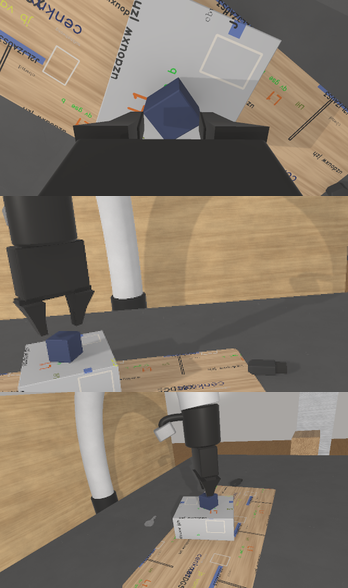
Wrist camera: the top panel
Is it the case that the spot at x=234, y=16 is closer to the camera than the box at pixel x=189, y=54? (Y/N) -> N
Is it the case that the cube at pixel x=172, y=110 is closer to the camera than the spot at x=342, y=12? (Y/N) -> Y
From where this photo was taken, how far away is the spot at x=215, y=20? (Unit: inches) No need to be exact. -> The camera is 6 inches from the spot at x=215, y=20.
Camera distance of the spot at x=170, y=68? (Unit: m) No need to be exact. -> That's 0.17 metres.
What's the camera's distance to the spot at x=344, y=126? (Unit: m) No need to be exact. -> 0.26 metres.
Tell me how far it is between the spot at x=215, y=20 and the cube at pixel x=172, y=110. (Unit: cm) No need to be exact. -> Estimated: 7 centimetres.
